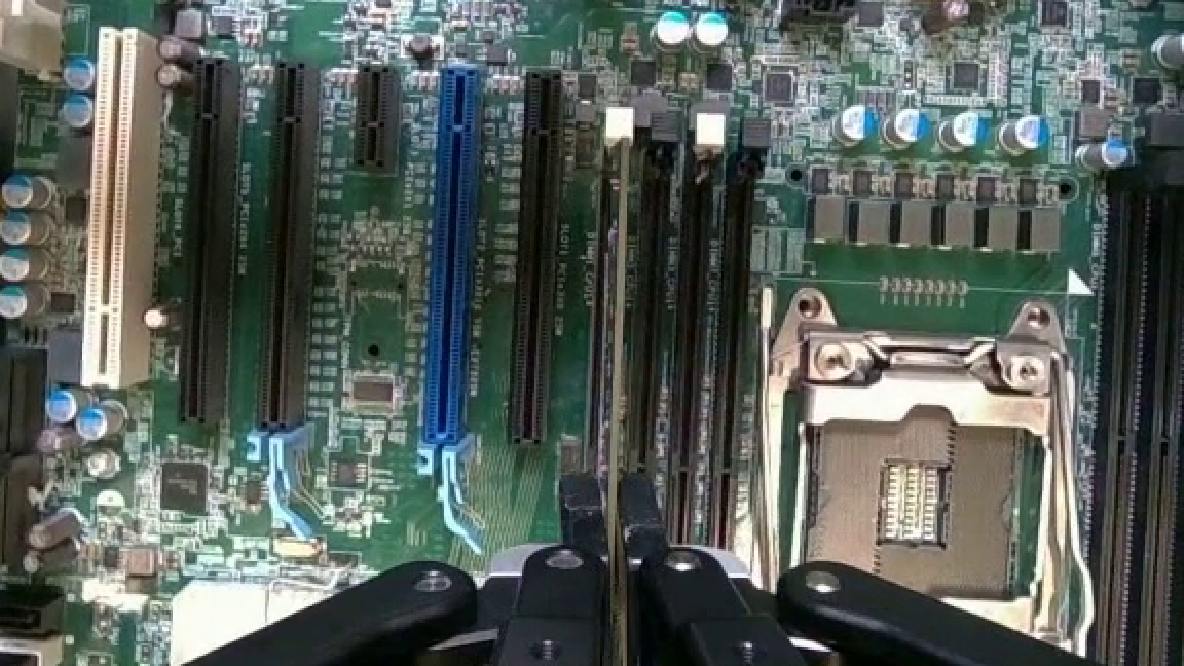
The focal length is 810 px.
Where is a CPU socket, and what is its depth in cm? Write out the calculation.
Position in the image: (909, 467)
Opposite edges: (759, 458), (1071, 475)
Size in the image = √((1071 - 759)² + (475 - 458)²) = 312 px
Physical size ≈ 7.7 cm
Distance = focal length · physical size / size in the image = 810 · 7.7 / 312 = 20.0 cm
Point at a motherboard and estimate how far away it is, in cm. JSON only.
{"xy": [381, 323], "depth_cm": 20.3}
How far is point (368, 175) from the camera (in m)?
0.20
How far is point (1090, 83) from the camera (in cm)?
19.6
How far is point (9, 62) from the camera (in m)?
0.19
